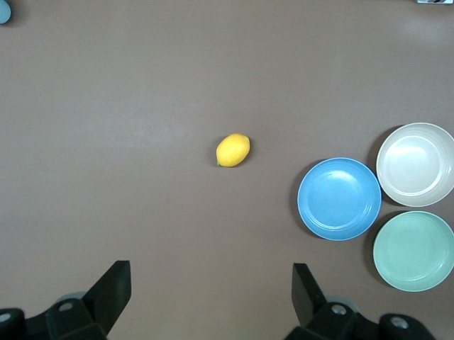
Which item is narrower across in real life, the blue plate @ 339,193 or the lemon?
Answer: the lemon
Given that the lemon won't move, must the blue plate @ 339,193 go left or right to reach it?
Answer: left
